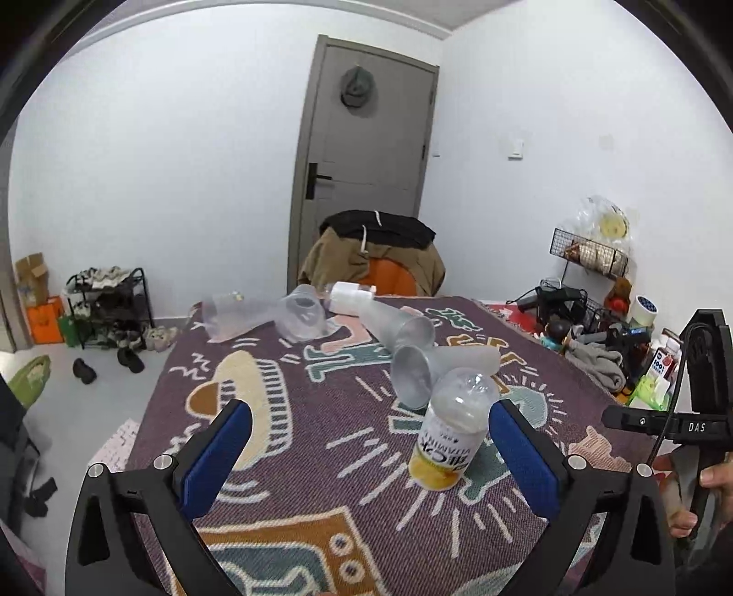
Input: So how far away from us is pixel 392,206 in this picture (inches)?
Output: 71.2 in
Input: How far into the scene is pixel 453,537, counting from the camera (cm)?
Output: 20.0 cm
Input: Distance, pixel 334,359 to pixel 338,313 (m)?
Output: 0.159 m
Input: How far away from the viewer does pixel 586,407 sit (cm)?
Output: 37.4 cm
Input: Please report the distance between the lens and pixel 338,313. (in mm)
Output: 586 mm
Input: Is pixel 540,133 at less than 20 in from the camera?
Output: no
